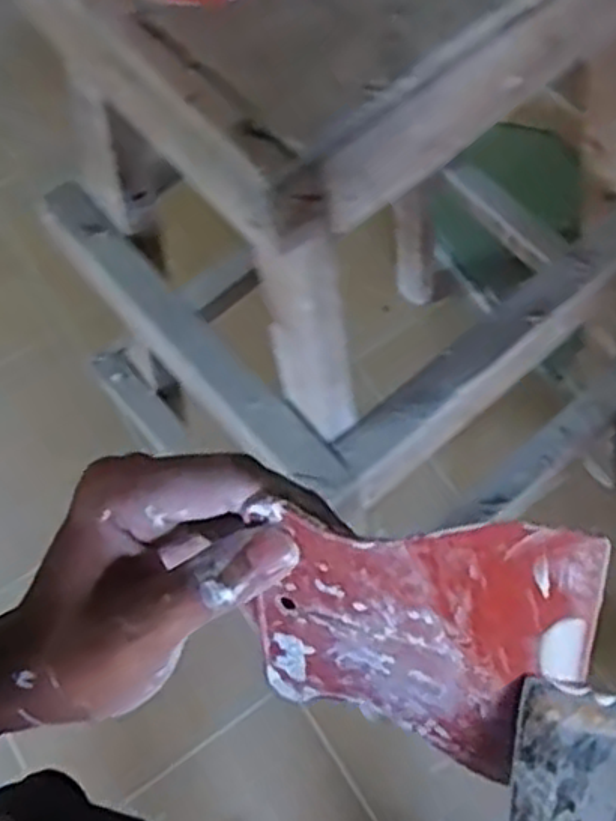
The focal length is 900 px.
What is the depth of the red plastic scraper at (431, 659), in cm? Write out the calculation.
Edges: (250, 610), (602, 610)
Actual span ≈ 10.8 cm
Span in pixels = 602 - 250 = 352 px
Distance from the camera = focal length × actual span / span in pixels = 900 × 10.8 / 352 = 27.6 cm
